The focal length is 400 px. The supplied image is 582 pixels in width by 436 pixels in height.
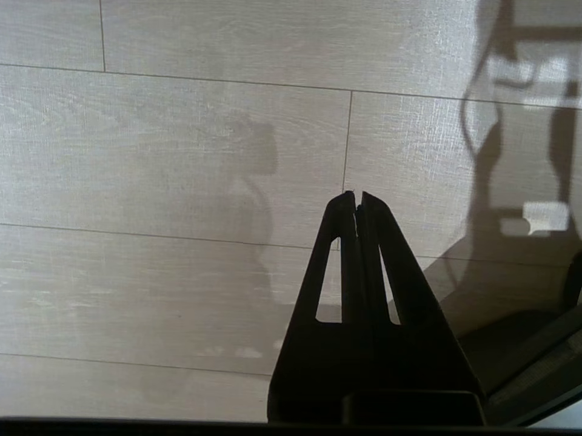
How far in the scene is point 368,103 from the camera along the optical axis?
0.456 m

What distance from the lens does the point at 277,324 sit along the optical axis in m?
0.547

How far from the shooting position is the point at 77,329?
586mm

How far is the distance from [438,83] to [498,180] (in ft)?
0.454

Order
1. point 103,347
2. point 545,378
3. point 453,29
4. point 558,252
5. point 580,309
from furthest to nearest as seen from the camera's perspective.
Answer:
point 103,347 → point 558,252 → point 453,29 → point 580,309 → point 545,378

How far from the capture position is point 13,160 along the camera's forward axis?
522 mm

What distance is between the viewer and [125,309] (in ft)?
1.863

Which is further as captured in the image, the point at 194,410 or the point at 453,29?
the point at 194,410

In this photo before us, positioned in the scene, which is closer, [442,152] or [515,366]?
[515,366]

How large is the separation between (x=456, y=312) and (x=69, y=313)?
1.765ft

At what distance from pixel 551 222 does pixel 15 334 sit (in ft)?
2.472

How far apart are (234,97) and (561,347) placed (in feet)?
1.360

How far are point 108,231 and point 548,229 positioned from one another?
566 millimetres

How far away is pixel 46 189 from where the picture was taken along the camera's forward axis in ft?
1.733

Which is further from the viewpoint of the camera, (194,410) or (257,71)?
(194,410)

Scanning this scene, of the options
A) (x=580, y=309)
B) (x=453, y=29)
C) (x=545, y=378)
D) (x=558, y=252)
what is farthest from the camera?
(x=558, y=252)

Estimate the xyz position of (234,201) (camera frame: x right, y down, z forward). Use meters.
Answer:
(-0.069, -0.020, 0.505)

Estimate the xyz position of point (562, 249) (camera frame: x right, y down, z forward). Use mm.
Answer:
(347, 40, 477)

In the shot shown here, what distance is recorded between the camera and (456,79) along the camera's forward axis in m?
0.438

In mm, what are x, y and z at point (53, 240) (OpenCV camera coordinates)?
(-314, 30, 549)

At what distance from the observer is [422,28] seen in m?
0.428

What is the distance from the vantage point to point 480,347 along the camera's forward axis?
472 millimetres

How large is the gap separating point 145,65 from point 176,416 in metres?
0.496
